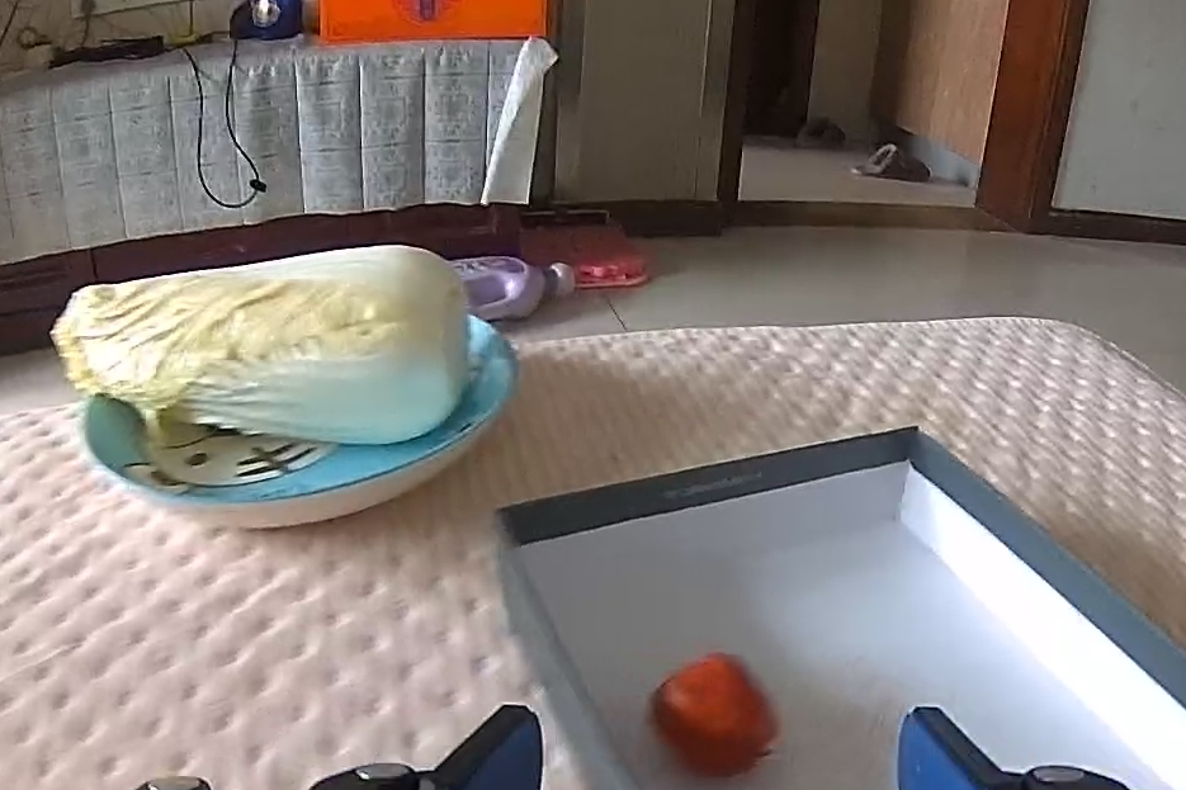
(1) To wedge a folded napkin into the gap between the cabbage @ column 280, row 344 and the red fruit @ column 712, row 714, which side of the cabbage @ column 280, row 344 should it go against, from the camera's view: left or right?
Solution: right
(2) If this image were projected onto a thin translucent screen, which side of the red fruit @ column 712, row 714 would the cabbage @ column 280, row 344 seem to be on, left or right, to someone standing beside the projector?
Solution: left
